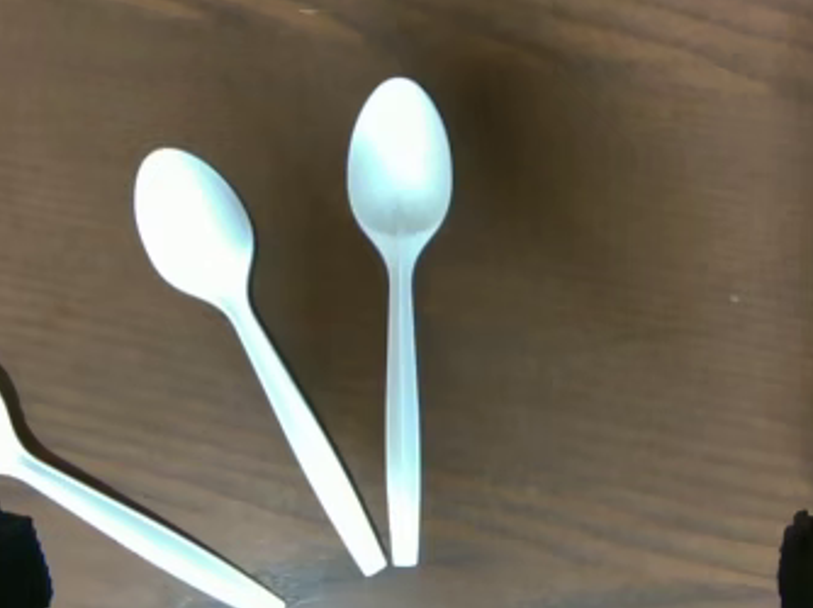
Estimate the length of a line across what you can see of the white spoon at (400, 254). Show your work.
Real size ≈ 17.0 cm
Opposite edges: (400, 79), (400, 565)
Size in the image = 565 − 79 = 486 px
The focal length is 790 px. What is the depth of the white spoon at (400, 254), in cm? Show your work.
Distance from the camera = focal length × real size ÷ size in the image = 790 × 17.0 ÷ 486 = 27.6 cm
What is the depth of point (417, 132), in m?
0.285
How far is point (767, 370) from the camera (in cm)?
28.1
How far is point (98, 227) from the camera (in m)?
0.284
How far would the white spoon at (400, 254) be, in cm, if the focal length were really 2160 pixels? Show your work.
Distance from the camera = focal length × real size ÷ size in the image = 2160 × 17.0 ÷ 486 = 75.6 cm
